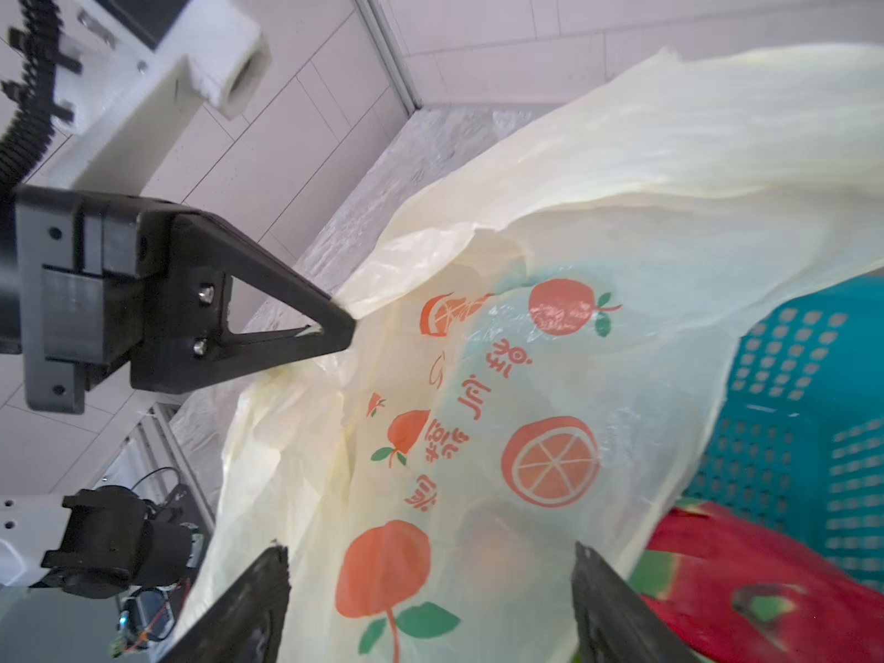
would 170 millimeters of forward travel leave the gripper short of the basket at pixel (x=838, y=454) no
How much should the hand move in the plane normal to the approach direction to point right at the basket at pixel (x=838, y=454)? The gripper should go 10.4 inches to the right and 3.2 inches down.
